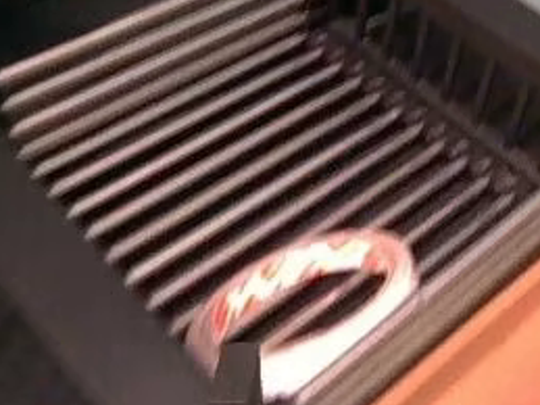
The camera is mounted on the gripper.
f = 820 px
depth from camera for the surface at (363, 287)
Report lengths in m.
0.380
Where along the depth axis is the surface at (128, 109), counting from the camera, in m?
0.430
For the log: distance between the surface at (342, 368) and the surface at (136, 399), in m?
0.063
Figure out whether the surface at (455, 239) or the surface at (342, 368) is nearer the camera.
surface at (342, 368)
